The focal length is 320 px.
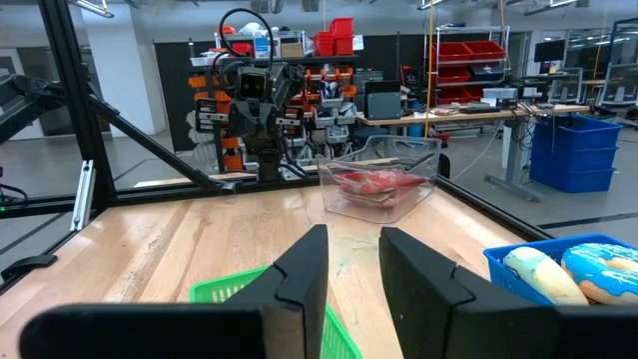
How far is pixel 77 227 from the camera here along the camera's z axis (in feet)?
1.95

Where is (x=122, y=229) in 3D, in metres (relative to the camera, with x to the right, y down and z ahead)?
(-0.362, 0.092, 0.585)

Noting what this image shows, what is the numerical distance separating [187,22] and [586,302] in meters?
5.28

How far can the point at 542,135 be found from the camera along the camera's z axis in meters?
3.08

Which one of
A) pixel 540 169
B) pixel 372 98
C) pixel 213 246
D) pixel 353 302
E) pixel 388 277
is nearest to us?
pixel 388 277

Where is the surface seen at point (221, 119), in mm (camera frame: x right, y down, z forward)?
(-169, -103, 552)

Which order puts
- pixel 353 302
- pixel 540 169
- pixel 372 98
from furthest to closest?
pixel 540 169, pixel 372 98, pixel 353 302

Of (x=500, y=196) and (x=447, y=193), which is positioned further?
(x=500, y=196)

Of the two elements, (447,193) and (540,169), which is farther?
(540,169)

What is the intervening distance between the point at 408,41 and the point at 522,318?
17.365 ft

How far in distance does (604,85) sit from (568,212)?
12.131 feet

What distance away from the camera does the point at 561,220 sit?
2420mm

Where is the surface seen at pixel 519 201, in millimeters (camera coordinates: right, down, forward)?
(1795, 197, 2817)

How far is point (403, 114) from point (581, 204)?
1.71 meters

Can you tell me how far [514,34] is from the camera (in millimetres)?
4916

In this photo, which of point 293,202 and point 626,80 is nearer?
point 293,202

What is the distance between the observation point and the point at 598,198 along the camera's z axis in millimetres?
2751

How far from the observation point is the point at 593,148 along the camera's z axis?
2809mm

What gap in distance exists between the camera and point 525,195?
2.89 metres

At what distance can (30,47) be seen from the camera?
4396mm

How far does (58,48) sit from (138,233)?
1.189ft

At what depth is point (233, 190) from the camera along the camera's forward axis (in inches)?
29.64

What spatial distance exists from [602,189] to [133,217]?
12.491ft
